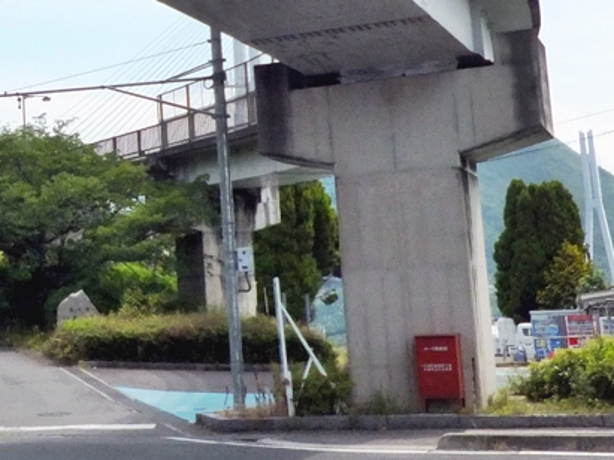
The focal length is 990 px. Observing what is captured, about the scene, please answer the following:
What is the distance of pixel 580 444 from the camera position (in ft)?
37.3

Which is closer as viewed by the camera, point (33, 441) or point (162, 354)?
point (33, 441)

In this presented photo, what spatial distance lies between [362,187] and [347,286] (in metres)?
1.56

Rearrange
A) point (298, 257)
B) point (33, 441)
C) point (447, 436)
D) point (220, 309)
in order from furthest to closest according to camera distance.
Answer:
point (298, 257), point (220, 309), point (33, 441), point (447, 436)

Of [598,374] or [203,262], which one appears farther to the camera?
[203,262]

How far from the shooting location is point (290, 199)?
132ft

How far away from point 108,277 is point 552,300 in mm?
18064

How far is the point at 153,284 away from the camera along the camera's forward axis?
125ft

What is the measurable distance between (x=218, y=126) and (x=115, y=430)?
546 cm

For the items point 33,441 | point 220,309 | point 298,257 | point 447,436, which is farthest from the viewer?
point 298,257

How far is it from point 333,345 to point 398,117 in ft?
45.2

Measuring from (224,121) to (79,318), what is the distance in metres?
12.6

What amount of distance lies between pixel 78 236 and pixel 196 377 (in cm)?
962

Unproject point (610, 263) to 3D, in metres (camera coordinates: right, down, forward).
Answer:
(18.75, 2.07, 60.23)

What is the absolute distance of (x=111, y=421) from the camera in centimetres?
1758

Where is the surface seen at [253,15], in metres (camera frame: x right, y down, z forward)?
(-0.67, -2.68, 12.42)

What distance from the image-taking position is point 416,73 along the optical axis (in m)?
15.2

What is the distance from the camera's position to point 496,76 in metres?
14.8

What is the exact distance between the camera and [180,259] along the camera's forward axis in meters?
34.7

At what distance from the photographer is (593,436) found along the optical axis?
1134cm

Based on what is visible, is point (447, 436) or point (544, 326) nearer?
point (447, 436)

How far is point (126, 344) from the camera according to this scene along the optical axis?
26594 millimetres

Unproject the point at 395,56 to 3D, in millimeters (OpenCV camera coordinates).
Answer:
(1312, -2588, 14664)
